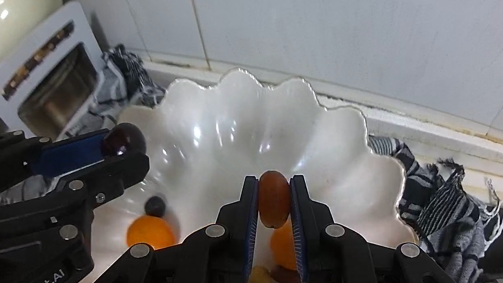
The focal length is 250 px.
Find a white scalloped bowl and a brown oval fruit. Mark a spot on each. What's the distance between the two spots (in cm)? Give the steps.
White scalloped bowl: at (208, 137), depth: about 25.4 cm
Brown oval fruit: at (273, 185), depth: about 11.5 cm
Difference in the image plane: about 6.9 cm
Depth difference = 25.4 - 11.5 = 13.9 cm
Total distance = sqrt(difference in the image plane^2 + depth difference^2) = sqrt(6.9^2 + 13.9^2) = 15.5 cm
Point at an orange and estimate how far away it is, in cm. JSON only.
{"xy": [147, 229], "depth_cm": 17.3}
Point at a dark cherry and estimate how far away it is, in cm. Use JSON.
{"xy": [124, 137], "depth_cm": 12.2}
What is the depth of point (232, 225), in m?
0.083
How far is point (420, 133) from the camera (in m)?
0.234
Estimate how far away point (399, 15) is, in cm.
17.2
